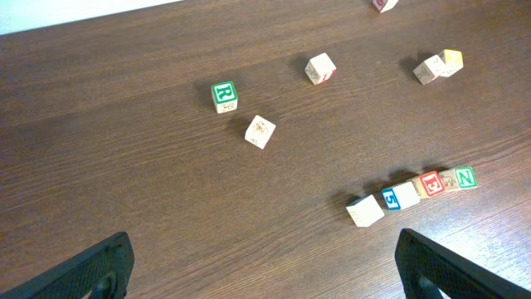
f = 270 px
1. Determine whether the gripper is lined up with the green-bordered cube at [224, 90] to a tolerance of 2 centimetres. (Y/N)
N
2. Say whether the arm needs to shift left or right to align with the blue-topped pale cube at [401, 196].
right
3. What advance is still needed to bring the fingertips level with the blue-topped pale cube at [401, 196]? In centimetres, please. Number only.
22.3
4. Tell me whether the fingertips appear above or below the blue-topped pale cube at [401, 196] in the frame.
below
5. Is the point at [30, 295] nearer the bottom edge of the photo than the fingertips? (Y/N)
Y
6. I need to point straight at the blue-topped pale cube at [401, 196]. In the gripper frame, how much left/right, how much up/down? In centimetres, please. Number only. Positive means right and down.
[18.0, 14.0]
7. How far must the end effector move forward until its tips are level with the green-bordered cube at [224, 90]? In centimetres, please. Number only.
29.5
